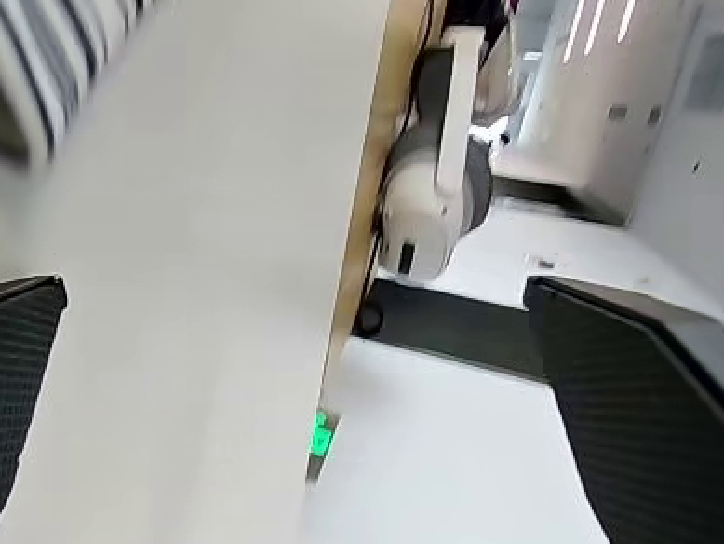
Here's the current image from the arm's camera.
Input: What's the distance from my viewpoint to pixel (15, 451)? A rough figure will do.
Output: Approx. 0.08 metres
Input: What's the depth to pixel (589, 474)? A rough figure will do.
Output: Approx. 0.09 metres
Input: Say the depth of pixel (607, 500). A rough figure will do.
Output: Approx. 0.08 metres
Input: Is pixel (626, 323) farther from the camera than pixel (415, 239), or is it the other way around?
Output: Pixel (415, 239)
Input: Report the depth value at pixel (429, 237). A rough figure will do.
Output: Approx. 0.53 metres
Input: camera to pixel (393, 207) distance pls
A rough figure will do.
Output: Approx. 0.53 metres
